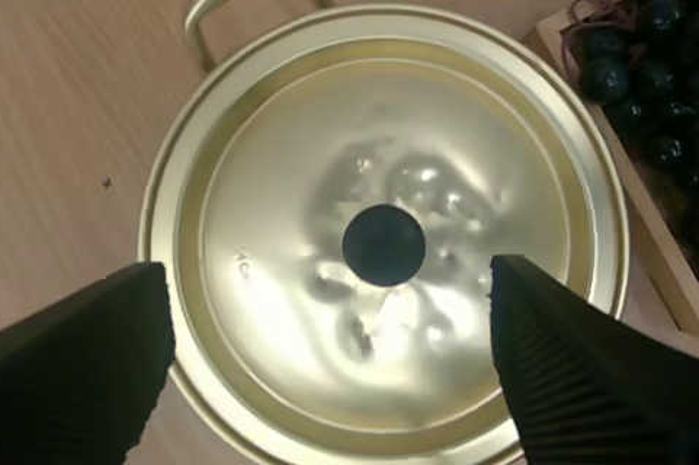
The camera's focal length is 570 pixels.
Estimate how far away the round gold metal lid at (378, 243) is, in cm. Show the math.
Physical size ≈ 17.2 cm
Edges: (236, 447), (517, 46)
Apparent size = √((517 − 236)² + (447 − 46)²) = 490 px
Depth = focal length × physical size ÷ apparent size = 570 × 17.2 ÷ 490 = 20.0 cm
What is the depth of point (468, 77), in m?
0.211
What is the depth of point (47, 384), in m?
0.079
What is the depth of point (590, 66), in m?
0.245
